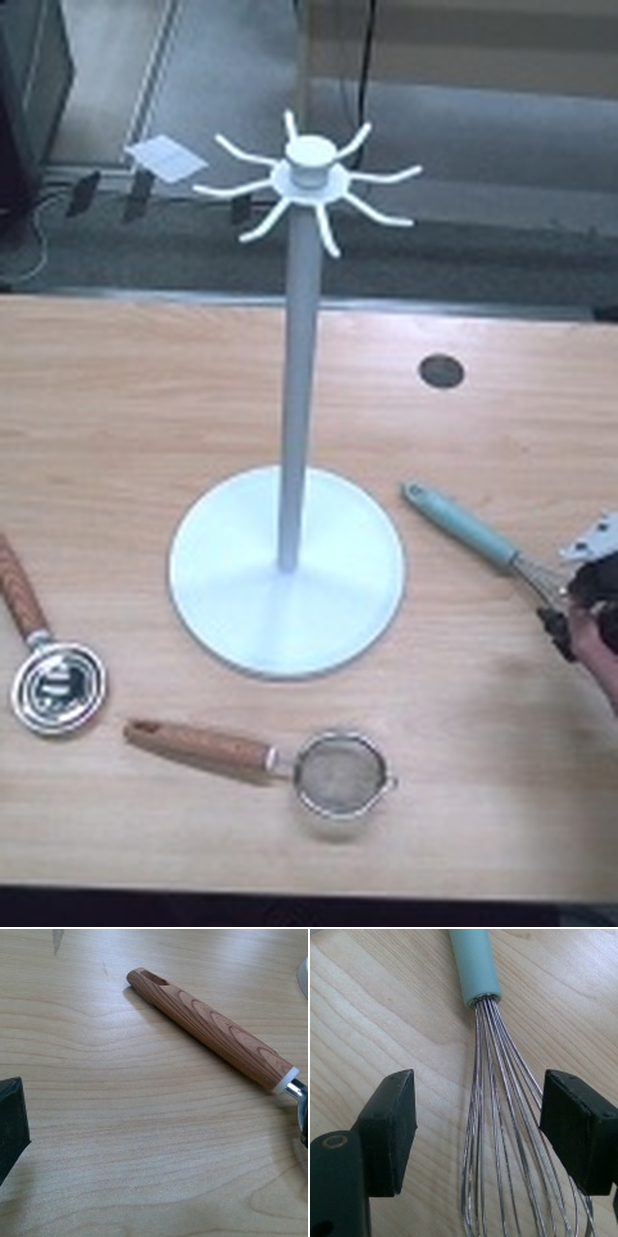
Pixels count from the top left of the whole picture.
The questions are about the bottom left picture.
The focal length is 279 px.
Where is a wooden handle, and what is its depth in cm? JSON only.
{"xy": [211, 1028], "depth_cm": 16.2}
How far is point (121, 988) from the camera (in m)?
0.192
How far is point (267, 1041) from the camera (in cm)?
19.3
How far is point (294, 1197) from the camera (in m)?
0.123
